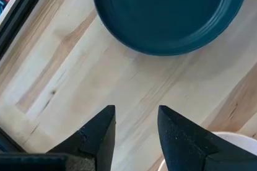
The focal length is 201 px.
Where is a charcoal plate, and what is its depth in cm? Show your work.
Pixel: (169, 4)
Opposite edges: (97, 11), (238, 11)
Apparent size = 238 - 97 = 141 px
Real size: about 18.3 cm
Distance from the camera = focal length * real size / apparent size = 201 * 18.3 / 141 = 26.1 cm
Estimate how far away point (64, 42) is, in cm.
32.3
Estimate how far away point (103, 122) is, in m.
0.082
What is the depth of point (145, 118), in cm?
30.5
